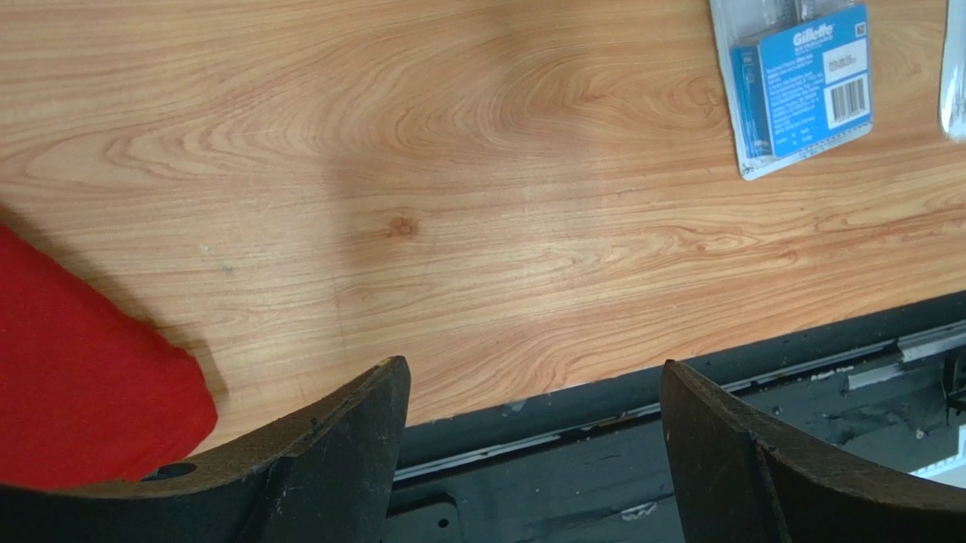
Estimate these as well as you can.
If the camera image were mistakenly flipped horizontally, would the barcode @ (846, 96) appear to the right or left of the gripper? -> left
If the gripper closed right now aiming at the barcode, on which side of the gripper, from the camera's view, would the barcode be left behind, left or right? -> right
